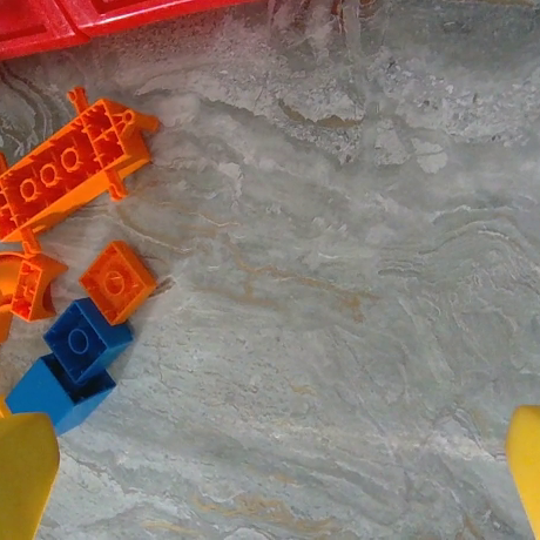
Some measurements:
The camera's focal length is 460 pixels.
- For a two-finger grasp, how wide is the studded blue brick at 81,339? In millimeters, please.
- Probably around 36 mm.
- From where this photo was taken, how far away is the studded blue brick at 81,339? In millimeters, please.
- 234 mm, roughly.
